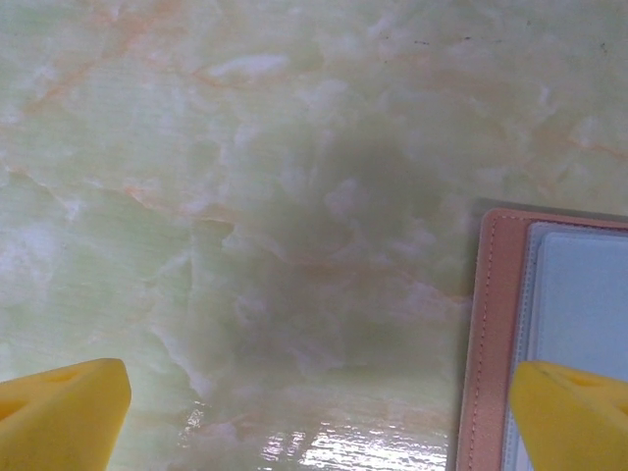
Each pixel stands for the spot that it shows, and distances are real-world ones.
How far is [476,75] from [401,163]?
4.4cm

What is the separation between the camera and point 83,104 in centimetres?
14.8

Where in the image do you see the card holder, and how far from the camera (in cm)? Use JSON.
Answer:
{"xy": [494, 334], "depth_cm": 13.8}

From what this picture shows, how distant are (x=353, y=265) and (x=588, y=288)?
0.081 m

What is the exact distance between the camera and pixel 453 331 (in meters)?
0.139

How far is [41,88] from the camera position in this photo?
0.487ft

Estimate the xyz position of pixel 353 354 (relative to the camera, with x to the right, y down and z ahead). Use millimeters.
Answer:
(14, 43, 140)

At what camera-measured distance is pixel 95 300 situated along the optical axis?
14.4cm

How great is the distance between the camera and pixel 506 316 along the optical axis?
0.452ft

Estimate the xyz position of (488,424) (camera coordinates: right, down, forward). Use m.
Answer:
(0.062, 0.068, 0.136)

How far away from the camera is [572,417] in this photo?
0.072 m

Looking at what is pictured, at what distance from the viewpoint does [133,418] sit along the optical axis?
0.141 meters

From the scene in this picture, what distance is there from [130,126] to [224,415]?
114mm

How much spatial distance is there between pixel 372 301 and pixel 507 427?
6.5 centimetres

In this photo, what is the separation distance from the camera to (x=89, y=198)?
0.146m
